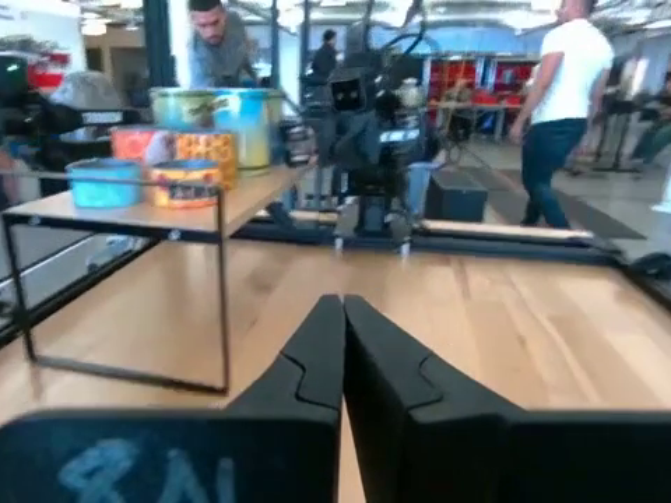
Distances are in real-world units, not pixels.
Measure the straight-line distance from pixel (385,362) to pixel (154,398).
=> 14.0 inches.
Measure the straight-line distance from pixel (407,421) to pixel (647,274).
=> 28.6 inches.
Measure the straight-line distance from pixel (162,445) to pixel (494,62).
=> 205.2 inches.
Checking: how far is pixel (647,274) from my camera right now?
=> 25.9 inches.
